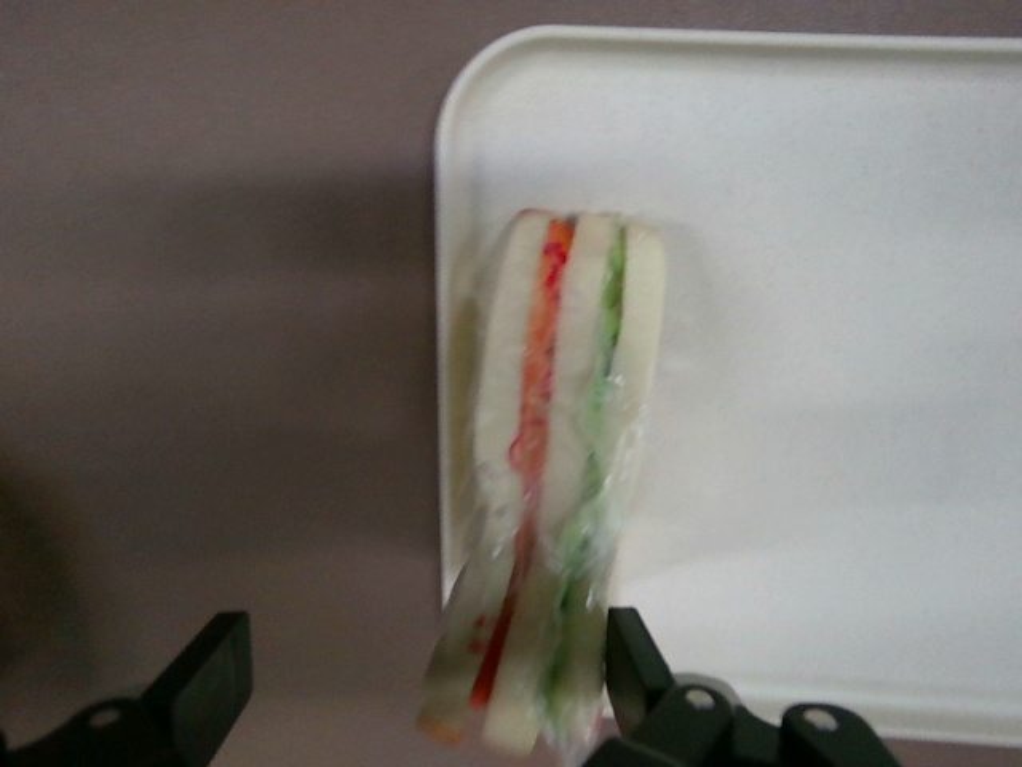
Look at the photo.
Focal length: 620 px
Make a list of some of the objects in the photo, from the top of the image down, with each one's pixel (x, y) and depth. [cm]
1. wrapped sandwich: [569, 334], 14.3 cm
2. white plastic tray: [827, 507], 24.2 cm

